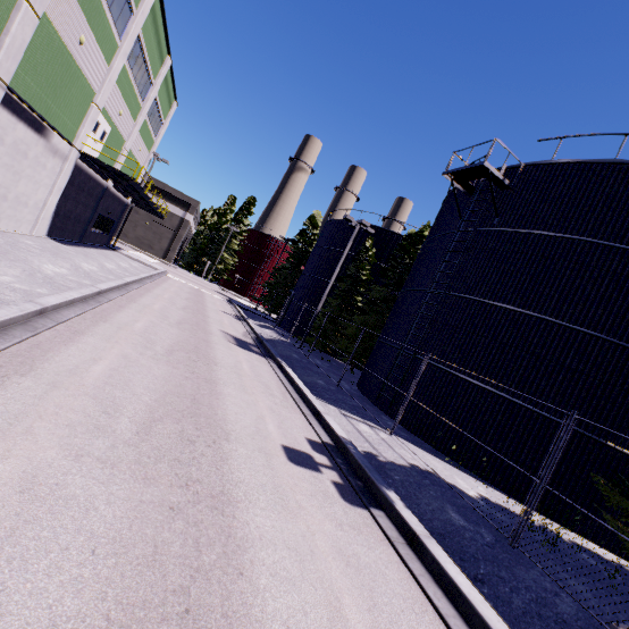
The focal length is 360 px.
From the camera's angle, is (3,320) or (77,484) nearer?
(77,484)

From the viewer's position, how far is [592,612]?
617 cm

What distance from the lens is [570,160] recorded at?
13912 millimetres

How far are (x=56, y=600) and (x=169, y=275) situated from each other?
124ft

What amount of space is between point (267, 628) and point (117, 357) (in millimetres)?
6507

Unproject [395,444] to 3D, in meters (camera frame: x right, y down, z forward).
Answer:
(2.60, 4.17, 11.69)

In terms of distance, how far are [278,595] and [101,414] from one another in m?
3.60

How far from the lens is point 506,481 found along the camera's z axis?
40.3 feet

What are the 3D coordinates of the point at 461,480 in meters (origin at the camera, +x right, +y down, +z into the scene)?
(4.48, 5.07, 11.12)

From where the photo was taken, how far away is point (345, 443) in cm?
876

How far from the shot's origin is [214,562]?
3.74m

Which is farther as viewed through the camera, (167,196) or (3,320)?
(167,196)

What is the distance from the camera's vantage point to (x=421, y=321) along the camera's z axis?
659 inches

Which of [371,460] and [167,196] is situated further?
[167,196]

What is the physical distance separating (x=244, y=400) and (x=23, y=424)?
526 cm

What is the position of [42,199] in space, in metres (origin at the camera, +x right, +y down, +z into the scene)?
(-13.84, -5.87, 18.42)

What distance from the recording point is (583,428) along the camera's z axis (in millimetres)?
11706

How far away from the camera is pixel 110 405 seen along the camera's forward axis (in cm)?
585

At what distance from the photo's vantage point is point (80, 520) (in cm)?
347

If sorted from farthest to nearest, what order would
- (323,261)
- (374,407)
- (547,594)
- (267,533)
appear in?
(323,261) → (374,407) → (547,594) → (267,533)

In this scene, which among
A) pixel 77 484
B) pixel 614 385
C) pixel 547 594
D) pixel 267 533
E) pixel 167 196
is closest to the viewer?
pixel 77 484

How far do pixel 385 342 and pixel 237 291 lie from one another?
1993 inches

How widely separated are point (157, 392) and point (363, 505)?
178 inches
